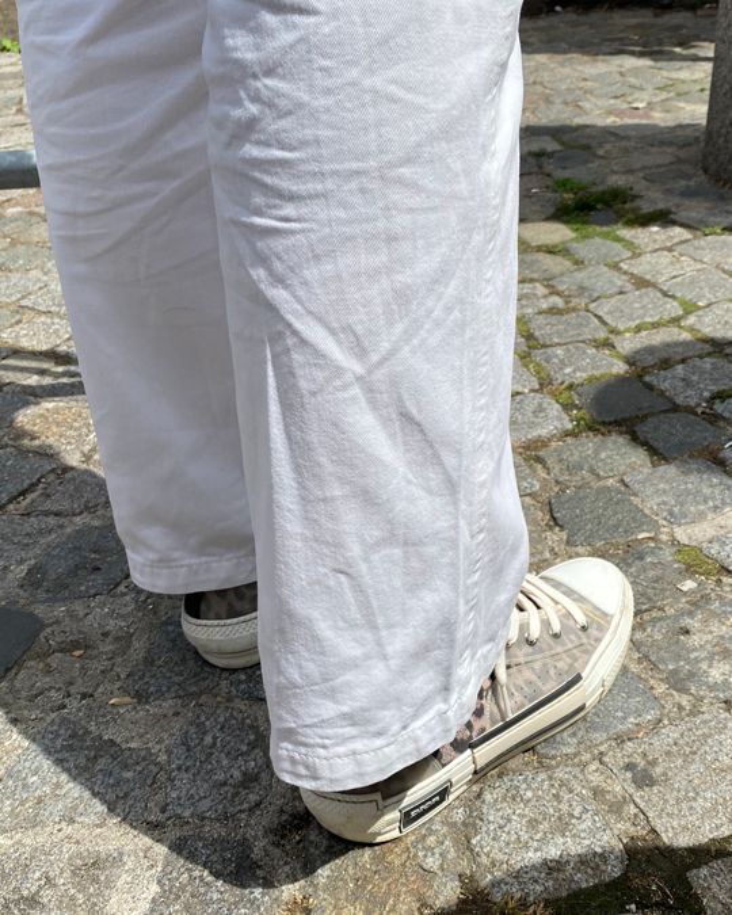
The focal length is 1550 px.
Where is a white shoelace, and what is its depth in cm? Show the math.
Pixel: (532, 613)
Endpoints: (496, 700), (552, 587)
Size in pixels = √((552 − 496)² + (700 − 587)²) = 126 px
Actual size ≈ 8.8 cm
Depth = focal length × actual size / size in pixels = 1550 × 8.8 / 126 = 108.3 cm
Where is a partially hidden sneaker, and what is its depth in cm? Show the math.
Pixel: (509, 698)
Endpoints: (351, 839), (628, 584)
Size in pixels = √((628 − 351)² + (839 − 584)²) = 377 px
Actual size ≈ 25.7 cm
Depth = focal length × actual size / size in pixels = 1550 × 25.7 / 377 = 105.7 cm
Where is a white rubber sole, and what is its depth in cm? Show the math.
Pixel: (479, 757)
Endpoints: (340, 835), (628, 643)
Size in pixels = √((628 − 340)² + (835 − 643)²) = 346 px
Actual size ≈ 22.8 cm
Depth = focal length × actual size / size in pixels = 1550 × 22.8 / 346 = 102.1 cm
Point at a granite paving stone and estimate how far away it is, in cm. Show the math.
Pixel: (542, 837)
Endpoints: (471, 818), (625, 856)
Size in pixels = √((625 − 471)² + (856 − 818)²) = 159 px
Actual size ≈ 10.2 cm
Depth = focal length × actual size / size in pixels = 1550 × 10.2 / 159 = 99.4 cm
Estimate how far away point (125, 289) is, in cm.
101.4
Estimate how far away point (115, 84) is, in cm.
94.0
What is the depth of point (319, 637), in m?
0.868
